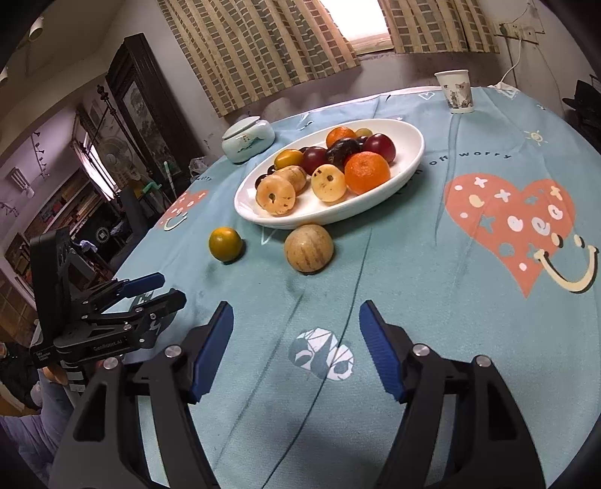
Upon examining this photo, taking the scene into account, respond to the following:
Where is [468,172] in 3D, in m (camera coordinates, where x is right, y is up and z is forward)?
(0.183, 0.079, 0.189)

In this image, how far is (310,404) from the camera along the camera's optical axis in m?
0.117

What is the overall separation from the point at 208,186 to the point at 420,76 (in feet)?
3.286

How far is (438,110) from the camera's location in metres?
0.330

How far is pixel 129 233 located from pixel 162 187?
1810 millimetres

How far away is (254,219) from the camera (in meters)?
0.227

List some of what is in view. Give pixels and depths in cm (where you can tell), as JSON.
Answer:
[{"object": "tan striped melon", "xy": [308, 248], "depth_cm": 18.0}, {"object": "white oval plate", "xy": [413, 150]}, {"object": "paper cup", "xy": [456, 90], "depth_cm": 26.9}, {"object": "pale lidded ceramic jar", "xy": [248, 138], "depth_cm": 48.5}]

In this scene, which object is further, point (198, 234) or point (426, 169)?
point (198, 234)

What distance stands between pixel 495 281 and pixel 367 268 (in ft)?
0.329

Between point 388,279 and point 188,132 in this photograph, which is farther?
point 188,132

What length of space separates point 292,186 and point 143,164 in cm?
209.0

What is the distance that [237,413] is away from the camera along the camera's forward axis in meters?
0.125

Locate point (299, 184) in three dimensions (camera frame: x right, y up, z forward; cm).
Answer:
(0.1, 7.4, 27.5)

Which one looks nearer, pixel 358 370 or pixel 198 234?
pixel 358 370

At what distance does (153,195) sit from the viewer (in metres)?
2.025

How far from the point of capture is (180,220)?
41.9cm

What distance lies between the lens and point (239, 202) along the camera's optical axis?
28.3 cm

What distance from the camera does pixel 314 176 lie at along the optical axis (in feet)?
0.744
